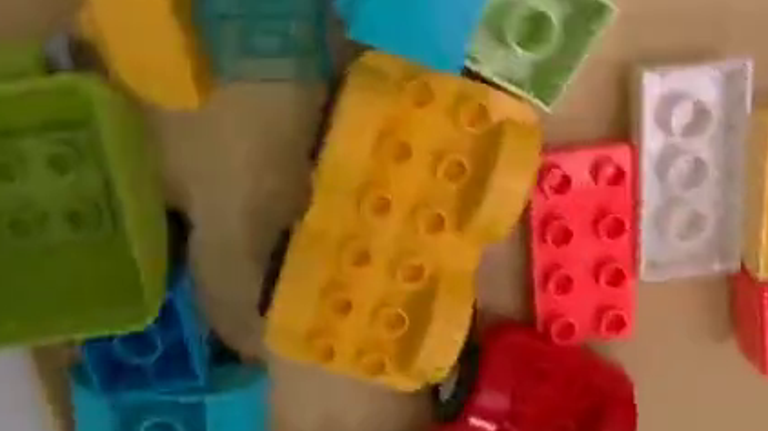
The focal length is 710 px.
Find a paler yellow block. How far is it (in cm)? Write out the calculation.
Position in the image: (426, 166)
Opposite edges: (357, 376), (457, 78)
Apparent size = √((457 − 357)² + (376 − 78)²) = 314 px
Real size ≈ 9.2 cm
Depth = focal length × real size ÷ apparent size = 710 × 9.2 ÷ 314 = 20.8 cm
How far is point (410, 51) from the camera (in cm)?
17.8
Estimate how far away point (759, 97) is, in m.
0.215
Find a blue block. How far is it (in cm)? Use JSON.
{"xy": [415, 6], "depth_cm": 17.3}
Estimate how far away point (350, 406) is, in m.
0.248
